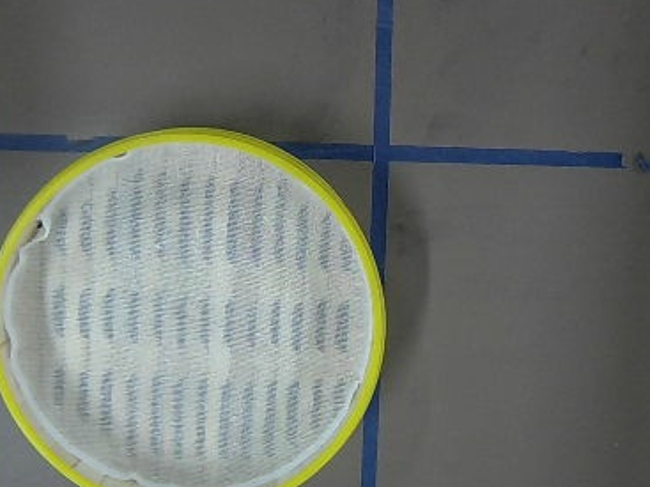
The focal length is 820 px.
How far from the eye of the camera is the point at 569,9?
1.627ft

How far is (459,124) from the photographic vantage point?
0.51 meters

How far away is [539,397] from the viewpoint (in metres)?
0.53

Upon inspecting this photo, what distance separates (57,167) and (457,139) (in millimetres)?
245

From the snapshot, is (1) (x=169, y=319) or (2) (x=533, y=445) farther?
(2) (x=533, y=445)

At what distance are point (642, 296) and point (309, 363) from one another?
0.728 feet

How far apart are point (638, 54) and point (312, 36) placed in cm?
20.4

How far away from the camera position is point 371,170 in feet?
1.67

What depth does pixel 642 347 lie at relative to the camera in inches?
20.84

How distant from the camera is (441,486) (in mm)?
542

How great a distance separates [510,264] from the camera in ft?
1.71

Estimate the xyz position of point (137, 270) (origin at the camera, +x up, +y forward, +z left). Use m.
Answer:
(-0.016, 0.495, 0.111)

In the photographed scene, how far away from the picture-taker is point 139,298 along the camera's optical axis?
49.7cm

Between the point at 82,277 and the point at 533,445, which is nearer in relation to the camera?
the point at 82,277

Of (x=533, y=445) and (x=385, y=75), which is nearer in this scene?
(x=385, y=75)

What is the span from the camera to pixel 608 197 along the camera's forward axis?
51.4 centimetres

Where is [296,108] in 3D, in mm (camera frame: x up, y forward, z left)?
(83, 504, 17)

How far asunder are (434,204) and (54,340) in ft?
0.80

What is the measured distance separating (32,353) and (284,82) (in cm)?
21.8

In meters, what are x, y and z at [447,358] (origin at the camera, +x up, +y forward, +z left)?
(-0.075, 0.529, -0.080)

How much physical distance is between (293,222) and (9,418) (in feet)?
0.73
